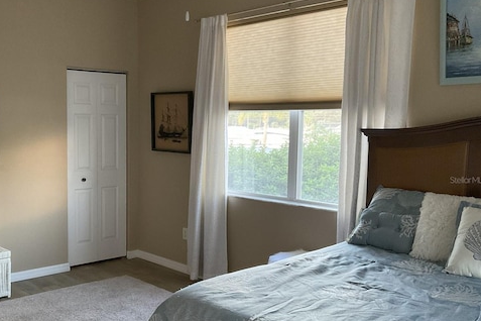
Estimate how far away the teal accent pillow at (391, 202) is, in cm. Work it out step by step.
Opposite edges: (371, 198), (421, 203)
Real size ≈ 30.2 cm
Size in the image = √((421 − 371)² + (203 − 198)²) = 50 px
Focal length ≈ 530 px
Depth = focal length × real size / size in the image = 530 × 30.2 / 50 = 320.1 cm
